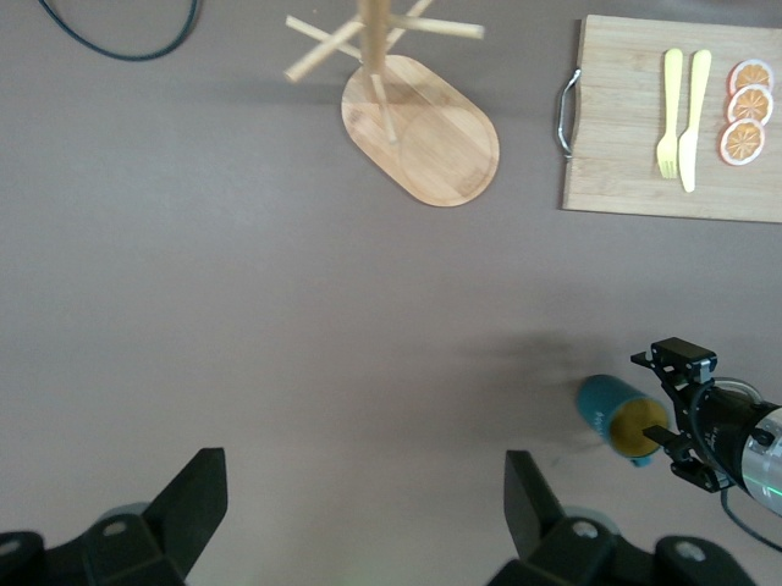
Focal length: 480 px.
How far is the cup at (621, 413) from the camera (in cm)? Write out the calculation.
True span ≈ 7.3 cm
Edge pixels: (604, 440), (637, 390)
Span in pixels = √((637 - 604)² + (440 - 390)²) = 60 px
Distance = focal length · true span / span in pixels = 480 · 7.3 / 60 = 58.4 cm
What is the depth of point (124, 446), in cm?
65.3
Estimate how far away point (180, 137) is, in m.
0.600
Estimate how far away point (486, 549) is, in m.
0.697
